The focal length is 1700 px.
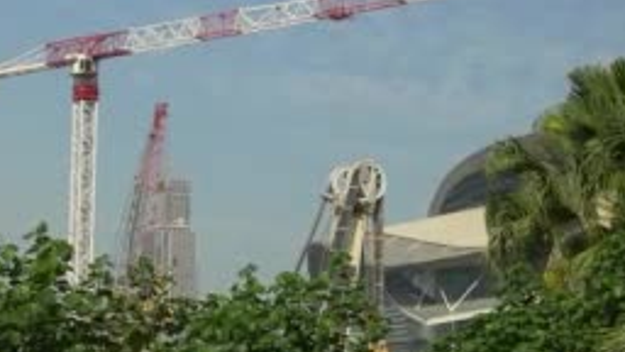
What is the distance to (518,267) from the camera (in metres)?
17.5

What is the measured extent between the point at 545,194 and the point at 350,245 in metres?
4.15

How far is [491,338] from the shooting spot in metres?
16.9

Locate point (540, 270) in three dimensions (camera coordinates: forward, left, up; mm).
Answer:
(21815, -2918, -1199)

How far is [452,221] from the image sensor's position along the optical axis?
6198 centimetres

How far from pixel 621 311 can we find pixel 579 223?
15.0 feet

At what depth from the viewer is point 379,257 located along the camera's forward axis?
2435cm

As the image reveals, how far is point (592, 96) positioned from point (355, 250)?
456cm

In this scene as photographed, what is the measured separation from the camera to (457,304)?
181ft

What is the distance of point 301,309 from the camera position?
1419cm

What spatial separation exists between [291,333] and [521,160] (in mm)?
8563

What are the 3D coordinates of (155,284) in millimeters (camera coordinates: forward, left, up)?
(14945, 1383, -953)

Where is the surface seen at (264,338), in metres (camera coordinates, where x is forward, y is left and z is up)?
(13.84, 0.39, -1.32)

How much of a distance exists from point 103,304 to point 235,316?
1180 millimetres

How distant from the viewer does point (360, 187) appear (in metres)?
24.1

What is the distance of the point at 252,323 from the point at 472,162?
57.5 meters

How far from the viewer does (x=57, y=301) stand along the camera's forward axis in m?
13.7

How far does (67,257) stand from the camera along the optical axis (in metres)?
13.9
